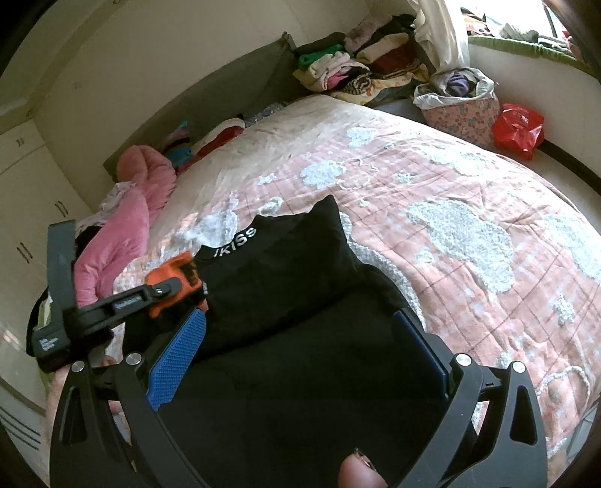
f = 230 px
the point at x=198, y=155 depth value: 1.56 m.
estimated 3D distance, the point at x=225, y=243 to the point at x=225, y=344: 0.25 m.
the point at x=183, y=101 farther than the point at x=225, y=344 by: 1.26 m.
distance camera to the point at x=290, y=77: 1.55 m.
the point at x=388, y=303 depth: 0.20 m.
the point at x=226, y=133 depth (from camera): 1.52 m.
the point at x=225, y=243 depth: 0.46 m.
